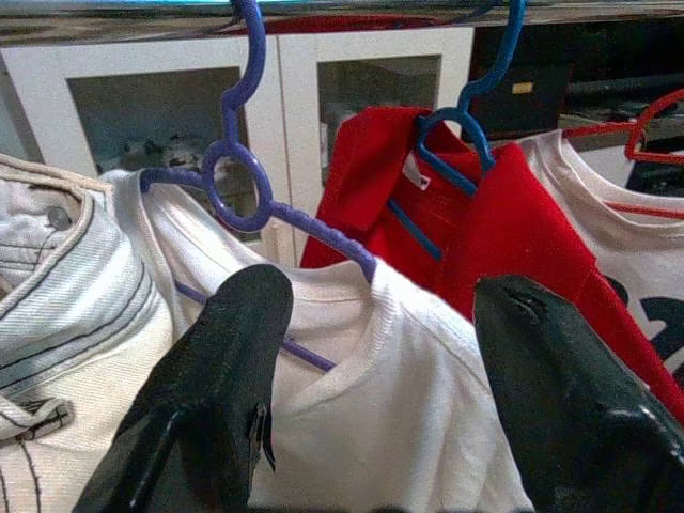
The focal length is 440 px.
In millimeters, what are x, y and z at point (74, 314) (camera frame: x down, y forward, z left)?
(20, 147, 92)

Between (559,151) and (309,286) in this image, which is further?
(559,151)

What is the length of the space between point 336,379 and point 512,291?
116 millimetres

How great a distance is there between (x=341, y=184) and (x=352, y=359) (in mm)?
139

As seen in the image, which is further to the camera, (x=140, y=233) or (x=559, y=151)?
(x=559, y=151)

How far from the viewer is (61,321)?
0.472 ft

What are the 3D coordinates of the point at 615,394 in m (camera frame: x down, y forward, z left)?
(0.020, 0.061, -0.038)

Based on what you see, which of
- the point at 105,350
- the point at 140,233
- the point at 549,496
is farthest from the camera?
the point at 140,233

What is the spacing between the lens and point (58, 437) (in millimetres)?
141

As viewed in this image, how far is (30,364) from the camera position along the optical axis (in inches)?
5.57

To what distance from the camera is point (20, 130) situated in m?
0.647

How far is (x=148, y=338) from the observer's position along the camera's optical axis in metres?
0.177

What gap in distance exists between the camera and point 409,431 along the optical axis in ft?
0.609

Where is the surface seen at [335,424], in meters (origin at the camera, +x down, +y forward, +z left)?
(0.078, 0.200, 0.005)

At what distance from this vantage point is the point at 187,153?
0.876m

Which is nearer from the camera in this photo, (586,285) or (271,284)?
(271,284)

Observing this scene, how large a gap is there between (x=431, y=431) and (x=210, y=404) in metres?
0.141

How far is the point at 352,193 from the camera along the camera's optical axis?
0.948 feet

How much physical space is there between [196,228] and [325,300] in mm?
86

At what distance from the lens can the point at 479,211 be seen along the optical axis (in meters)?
0.251

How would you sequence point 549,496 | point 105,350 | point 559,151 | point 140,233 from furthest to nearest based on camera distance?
point 559,151 > point 140,233 > point 105,350 > point 549,496

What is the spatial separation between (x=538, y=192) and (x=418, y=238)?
82 mm
